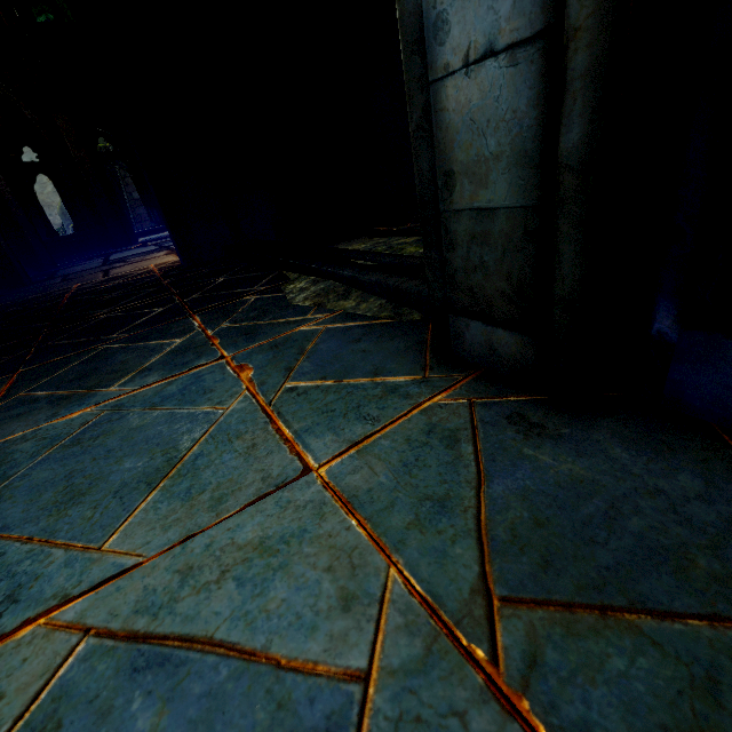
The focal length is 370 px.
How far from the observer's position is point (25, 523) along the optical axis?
1.07 m

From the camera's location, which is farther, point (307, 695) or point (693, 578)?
point (693, 578)

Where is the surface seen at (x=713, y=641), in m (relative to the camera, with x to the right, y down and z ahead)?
(0.52, 0.41, 0.55)

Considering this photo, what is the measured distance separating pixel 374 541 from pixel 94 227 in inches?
601

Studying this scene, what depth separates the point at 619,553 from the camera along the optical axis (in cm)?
69

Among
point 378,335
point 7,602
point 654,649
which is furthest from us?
point 378,335

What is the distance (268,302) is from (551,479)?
7.55 ft

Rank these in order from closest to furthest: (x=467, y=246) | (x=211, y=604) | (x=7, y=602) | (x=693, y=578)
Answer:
(x=693, y=578), (x=211, y=604), (x=7, y=602), (x=467, y=246)

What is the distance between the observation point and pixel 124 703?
605 mm

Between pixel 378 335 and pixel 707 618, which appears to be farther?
pixel 378 335

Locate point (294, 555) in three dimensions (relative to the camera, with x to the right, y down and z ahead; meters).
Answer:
(-0.15, 0.41, 0.79)

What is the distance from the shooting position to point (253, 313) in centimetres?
253

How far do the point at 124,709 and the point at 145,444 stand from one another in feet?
2.89

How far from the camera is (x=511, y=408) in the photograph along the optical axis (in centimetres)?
112

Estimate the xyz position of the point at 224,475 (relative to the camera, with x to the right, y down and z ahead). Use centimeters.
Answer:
(-43, 33, 110)

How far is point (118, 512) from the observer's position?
104 centimetres

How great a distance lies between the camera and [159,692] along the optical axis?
610mm

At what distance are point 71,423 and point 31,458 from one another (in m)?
0.22

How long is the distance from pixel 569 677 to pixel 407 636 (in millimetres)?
242

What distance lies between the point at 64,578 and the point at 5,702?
26 centimetres

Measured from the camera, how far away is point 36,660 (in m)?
0.70

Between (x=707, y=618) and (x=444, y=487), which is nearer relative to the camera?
(x=707, y=618)

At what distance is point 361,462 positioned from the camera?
3.42 feet
